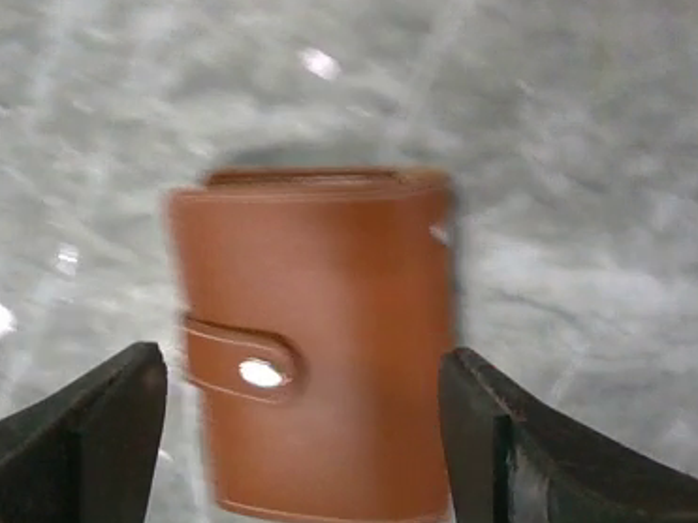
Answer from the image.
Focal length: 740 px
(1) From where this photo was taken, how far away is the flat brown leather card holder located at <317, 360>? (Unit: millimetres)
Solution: The depth is 207 mm.
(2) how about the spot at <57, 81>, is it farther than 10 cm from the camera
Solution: Yep.
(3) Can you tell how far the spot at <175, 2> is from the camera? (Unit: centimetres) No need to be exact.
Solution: The depth is 21 cm.
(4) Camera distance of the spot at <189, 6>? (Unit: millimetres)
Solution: Maybe 208 mm.
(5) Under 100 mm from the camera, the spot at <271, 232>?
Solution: Nope.
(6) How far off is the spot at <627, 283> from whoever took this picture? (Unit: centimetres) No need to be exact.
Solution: The camera is 20 cm from the spot at <627, 283>.
